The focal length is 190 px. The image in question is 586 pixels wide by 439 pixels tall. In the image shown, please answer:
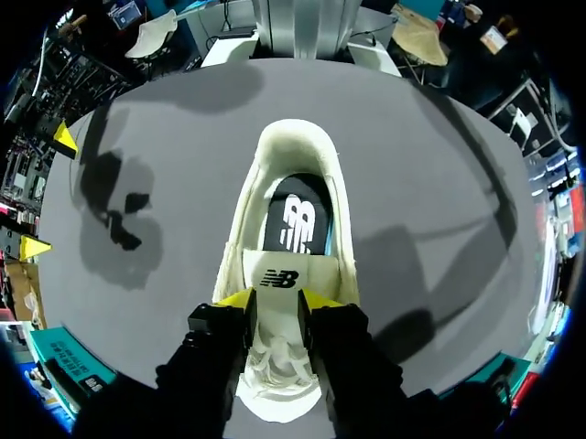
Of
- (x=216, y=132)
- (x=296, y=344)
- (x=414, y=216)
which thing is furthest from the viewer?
(x=216, y=132)

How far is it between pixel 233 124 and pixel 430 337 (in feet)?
1.34

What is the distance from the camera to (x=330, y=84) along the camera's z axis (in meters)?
0.25

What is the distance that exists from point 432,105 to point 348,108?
0.20m

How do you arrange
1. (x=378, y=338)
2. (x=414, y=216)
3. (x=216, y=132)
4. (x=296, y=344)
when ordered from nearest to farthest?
1. (x=296, y=344)
2. (x=378, y=338)
3. (x=414, y=216)
4. (x=216, y=132)

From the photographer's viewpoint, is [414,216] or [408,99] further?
[408,99]

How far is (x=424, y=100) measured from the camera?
9.70 inches

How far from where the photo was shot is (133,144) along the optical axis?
0.783 ft

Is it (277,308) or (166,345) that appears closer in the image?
(277,308)

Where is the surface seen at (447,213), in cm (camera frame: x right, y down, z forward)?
(23.1, -0.8, 20.7)

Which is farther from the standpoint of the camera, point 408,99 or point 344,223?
point 408,99

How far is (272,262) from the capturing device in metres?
0.12

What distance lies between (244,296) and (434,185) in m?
0.28

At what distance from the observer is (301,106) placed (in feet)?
0.79

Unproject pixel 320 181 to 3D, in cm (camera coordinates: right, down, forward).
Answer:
(3.0, -3.3, 16.6)

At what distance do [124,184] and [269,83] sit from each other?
279 mm

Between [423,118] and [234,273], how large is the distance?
36.0cm

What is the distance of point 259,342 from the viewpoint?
0.11 m

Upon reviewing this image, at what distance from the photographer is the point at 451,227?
203 mm

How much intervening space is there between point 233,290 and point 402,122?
31.4 centimetres

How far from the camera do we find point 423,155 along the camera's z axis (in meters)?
0.22

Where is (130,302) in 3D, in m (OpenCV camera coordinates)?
(-0.224, 0.120, 0.192)

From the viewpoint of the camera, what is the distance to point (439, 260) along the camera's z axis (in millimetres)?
196
